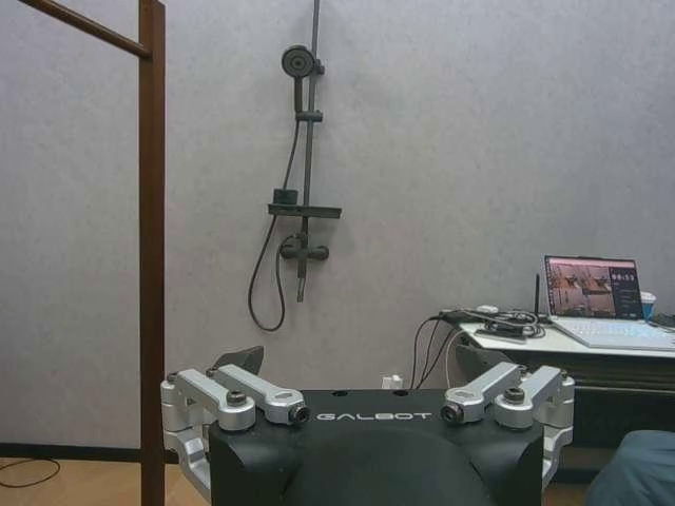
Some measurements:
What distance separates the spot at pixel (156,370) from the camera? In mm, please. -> Estimated at 899mm.
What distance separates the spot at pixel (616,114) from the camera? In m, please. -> Close to 1.650m.
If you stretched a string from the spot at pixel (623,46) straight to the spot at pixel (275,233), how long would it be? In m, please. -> Just about 1.565m.
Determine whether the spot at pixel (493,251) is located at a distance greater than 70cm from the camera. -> yes
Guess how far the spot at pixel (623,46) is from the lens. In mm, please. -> 1626mm or so.
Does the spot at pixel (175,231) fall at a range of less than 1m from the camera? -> no
